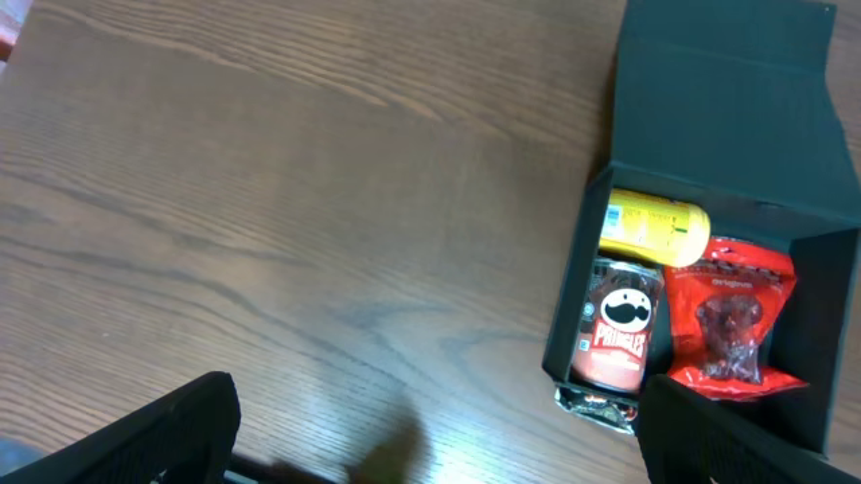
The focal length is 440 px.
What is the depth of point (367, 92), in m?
0.466
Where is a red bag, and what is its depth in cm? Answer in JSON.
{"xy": [728, 293], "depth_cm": 36.9}
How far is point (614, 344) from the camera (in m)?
0.348
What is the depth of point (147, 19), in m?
0.501
